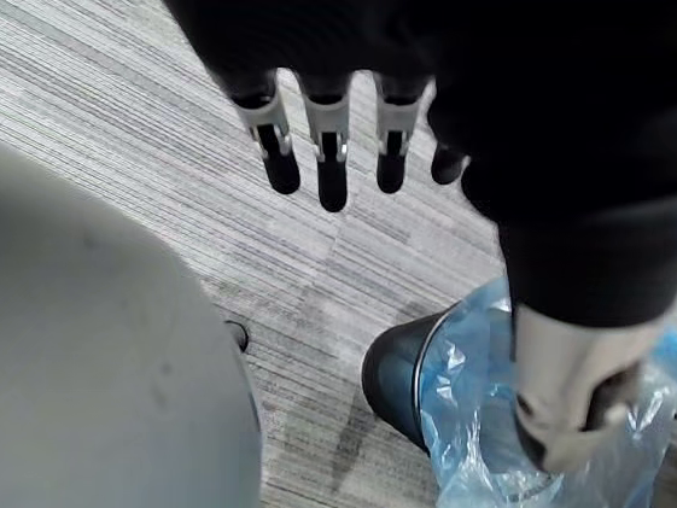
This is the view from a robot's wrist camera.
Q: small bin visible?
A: yes
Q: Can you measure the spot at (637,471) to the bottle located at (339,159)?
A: bottle not found
